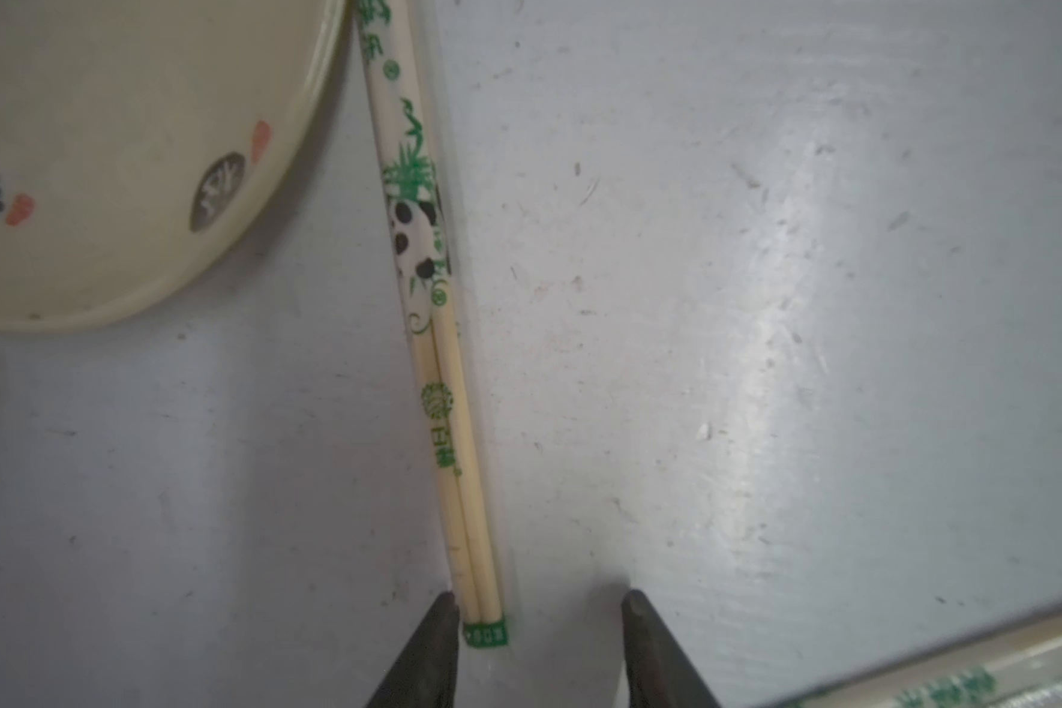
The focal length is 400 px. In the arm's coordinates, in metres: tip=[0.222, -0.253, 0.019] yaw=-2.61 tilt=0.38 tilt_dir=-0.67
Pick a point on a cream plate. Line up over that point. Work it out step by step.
Cream plate: at (97, 145)
Going straight down, the gripper lands at: (525, 591)
Offset right in the image ≈ -0.098 m
Offset up in the image ≈ 0.100 m
Image right, in the arm's axes = (cos(yaw), sin(yaw)) = (cos(-2.61), sin(-2.61)) = (-0.862, -0.507)
Image up, in the arm's axes = (-sin(yaw), cos(yaw)) = (0.507, -0.862)
Move = offset right × image right + offset up × image up = -0.098 × (-0.862, -0.507) + 0.100 × (0.507, -0.862) = (0.135, -0.037) m
Target = tip + move = (0.222, -0.253) + (0.135, -0.037) = (0.357, -0.290) m
Distance to move = √(0.135² + (-0.037)²) = 0.140 m
Lined up before moving (within 0.02 m)? 0.140 ≥ 0.02, so no
